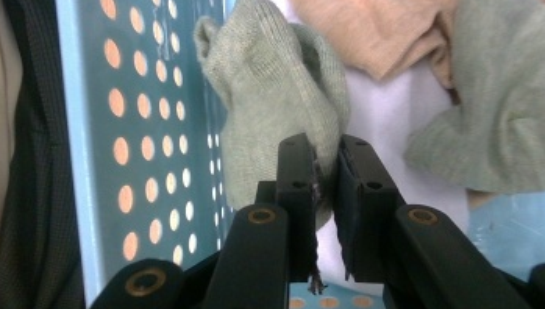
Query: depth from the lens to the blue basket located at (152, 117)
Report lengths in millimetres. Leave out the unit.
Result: 128
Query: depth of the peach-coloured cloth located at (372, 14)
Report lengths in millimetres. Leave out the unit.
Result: 138
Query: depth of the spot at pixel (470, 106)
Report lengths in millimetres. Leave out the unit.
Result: 114
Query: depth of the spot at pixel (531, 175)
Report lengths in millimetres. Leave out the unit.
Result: 124
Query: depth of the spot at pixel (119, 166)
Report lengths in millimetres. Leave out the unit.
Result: 107
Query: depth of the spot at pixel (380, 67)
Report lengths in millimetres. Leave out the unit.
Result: 133
